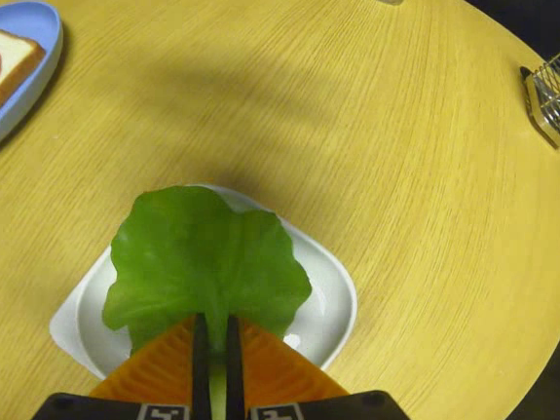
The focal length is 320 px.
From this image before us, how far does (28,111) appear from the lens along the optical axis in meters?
0.178

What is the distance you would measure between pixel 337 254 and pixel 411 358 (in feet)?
0.326

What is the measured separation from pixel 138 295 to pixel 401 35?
338 millimetres

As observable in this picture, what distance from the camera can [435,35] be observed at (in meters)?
0.274

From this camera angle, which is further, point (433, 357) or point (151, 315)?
point (433, 357)

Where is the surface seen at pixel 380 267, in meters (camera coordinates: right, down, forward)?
(0.064, 0.041, 0.192)

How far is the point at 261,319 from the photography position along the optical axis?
145 millimetres

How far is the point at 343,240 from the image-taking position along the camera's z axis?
0.193 m

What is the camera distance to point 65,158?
0.176 metres

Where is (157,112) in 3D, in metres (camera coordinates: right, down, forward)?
(-0.082, -0.077, 0.197)

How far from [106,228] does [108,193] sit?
26mm

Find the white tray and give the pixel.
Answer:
(331,312)

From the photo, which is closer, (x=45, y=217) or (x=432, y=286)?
(x=45, y=217)

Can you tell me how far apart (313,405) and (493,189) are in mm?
243

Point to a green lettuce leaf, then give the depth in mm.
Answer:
[205, 263], 144 mm

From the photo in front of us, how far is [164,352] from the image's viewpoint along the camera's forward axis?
0.342 ft

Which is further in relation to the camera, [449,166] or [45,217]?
[449,166]

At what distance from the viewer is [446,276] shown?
0.651 feet

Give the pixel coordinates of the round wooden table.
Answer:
(271, 97)

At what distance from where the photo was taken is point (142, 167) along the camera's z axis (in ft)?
0.608
